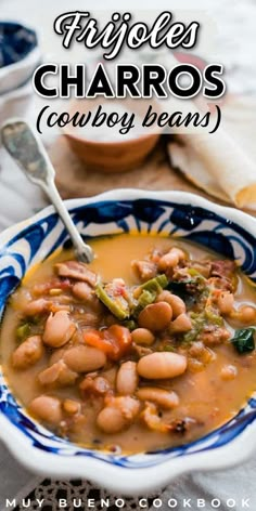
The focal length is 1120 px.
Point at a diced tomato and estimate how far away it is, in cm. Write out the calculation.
Position in the image: (110, 340)
Opposite edges: (84, 337), (130, 344)
Size in the image = sqrt((130 - 84)**2 + (344 - 337)**2) = 47 px
Actual size ~ 1.6 cm
Distance from the camera = focal length * actual size / size in the image = 1120 * 1.6 / 47 = 38.1 cm
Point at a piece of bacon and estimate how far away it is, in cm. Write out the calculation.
Position in the image: (76, 272)
Opposite edges: (54, 265), (96, 278)
Size in the image = sqrt((96 - 54)**2 + (278 - 265)**2) = 44 px
Actual size ~ 1.6 cm
Distance from the camera = focal length * actual size / size in the image = 1120 * 1.6 / 44 = 40.7 cm
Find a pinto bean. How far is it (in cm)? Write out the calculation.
Position in the image: (162, 365)
Opposite edges: (137, 368), (186, 363)
Size in the image = sqrt((186 - 137)**2 + (368 - 363)**2) = 49 px
Actual size ~ 1.6 cm
Distance from the camera = focal length * actual size / size in the image = 1120 * 1.6 / 49 = 36.6 cm
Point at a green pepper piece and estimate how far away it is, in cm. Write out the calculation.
Position in the image: (113, 301)
Opposite edges: (97, 284), (128, 316)
Size in the image = sqrt((128 - 97)**2 + (316 - 284)**2) = 45 px
Actual size ~ 1.6 cm
Distance from the camera = focal length * actual size / size in the image = 1120 * 1.6 / 45 = 39.8 cm
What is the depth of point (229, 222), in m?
0.419
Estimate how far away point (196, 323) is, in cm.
38.7
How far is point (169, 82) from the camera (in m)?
0.523
